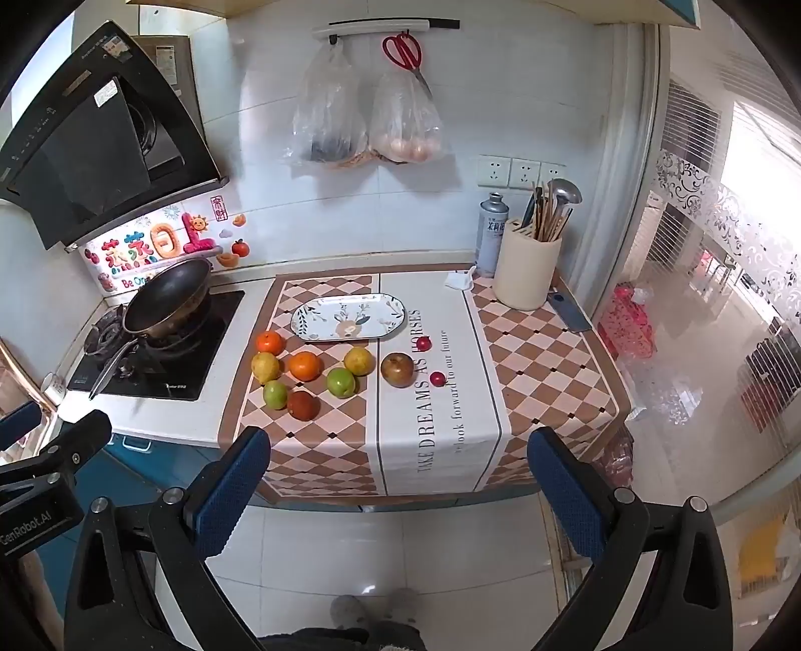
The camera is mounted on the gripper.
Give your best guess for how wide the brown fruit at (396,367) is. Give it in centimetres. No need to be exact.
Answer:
6cm
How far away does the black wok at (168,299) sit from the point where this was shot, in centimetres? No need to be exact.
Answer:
74cm
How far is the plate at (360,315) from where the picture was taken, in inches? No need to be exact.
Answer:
30in
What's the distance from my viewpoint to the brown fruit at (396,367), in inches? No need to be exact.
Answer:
23in
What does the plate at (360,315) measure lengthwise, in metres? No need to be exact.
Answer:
0.28m
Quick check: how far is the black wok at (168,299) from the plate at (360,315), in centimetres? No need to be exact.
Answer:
61cm
